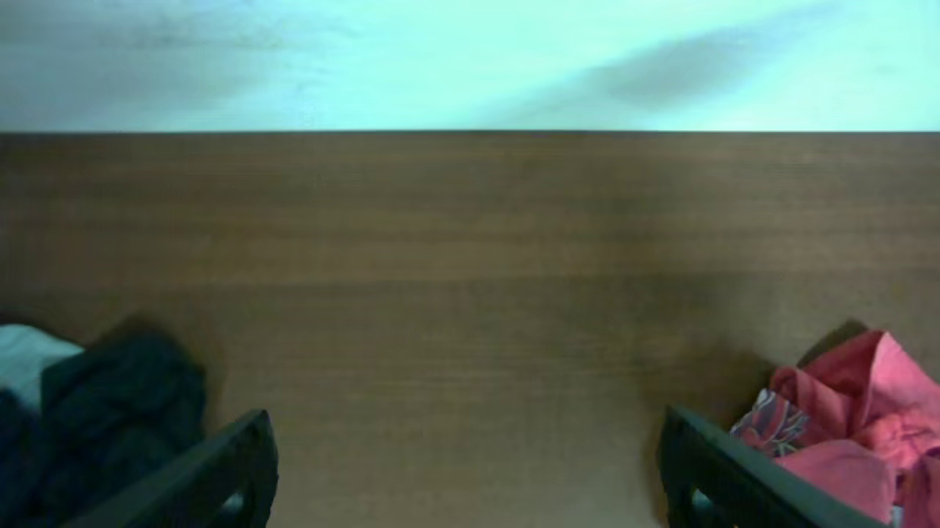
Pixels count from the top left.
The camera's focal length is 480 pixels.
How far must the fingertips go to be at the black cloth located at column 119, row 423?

38.7cm

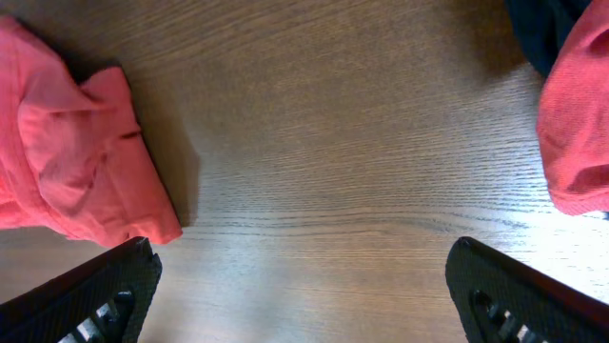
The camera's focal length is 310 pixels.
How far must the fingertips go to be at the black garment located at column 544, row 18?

15.4cm

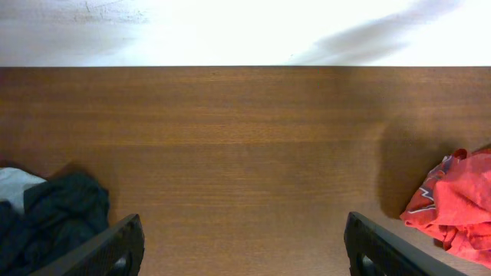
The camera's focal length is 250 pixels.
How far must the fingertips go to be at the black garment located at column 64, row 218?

38.5cm

